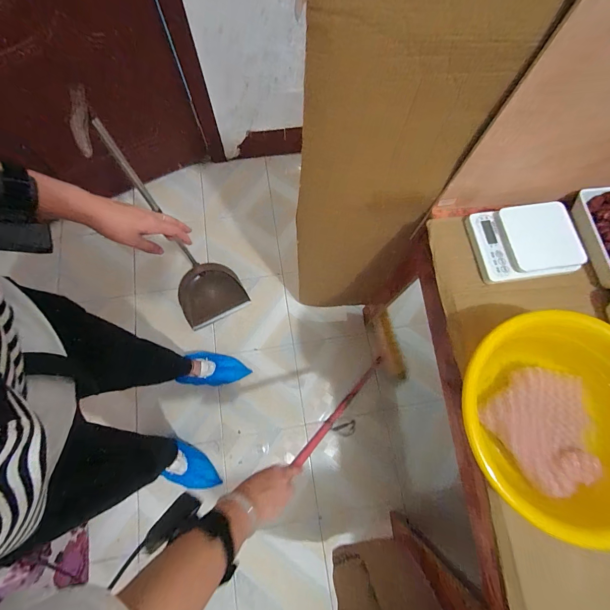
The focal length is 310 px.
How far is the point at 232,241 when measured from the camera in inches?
53.52

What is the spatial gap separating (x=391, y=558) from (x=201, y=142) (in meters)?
1.658

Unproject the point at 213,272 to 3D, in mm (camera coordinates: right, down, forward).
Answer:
(-368, -131, 1257)

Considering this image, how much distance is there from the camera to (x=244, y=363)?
4.013 feet

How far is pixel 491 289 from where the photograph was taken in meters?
0.552

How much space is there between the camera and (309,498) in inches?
44.67

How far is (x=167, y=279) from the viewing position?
130.4 cm

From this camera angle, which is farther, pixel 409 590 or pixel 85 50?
pixel 85 50

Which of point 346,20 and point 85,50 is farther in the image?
point 85,50

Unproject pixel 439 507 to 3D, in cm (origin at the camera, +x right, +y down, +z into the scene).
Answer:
(42.8, 64.2, 99.2)

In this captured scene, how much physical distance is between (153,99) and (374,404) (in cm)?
142.2

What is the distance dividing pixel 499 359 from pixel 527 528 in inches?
11.42

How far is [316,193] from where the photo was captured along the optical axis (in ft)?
1.927

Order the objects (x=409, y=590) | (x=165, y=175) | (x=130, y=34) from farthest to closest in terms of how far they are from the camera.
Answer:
(x=165, y=175)
(x=130, y=34)
(x=409, y=590)

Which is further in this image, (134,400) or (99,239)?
(99,239)

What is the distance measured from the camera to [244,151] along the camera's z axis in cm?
142.1

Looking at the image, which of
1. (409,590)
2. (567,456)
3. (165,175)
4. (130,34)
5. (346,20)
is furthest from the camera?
(165,175)

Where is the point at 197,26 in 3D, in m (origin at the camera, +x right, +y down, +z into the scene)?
(-0.371, -0.962, 1.083)

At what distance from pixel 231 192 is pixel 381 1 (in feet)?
4.051

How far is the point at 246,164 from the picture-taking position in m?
1.440

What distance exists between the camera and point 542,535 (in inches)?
20.22

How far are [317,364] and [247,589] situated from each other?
0.775 metres

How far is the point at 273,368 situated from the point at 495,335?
88.8 cm
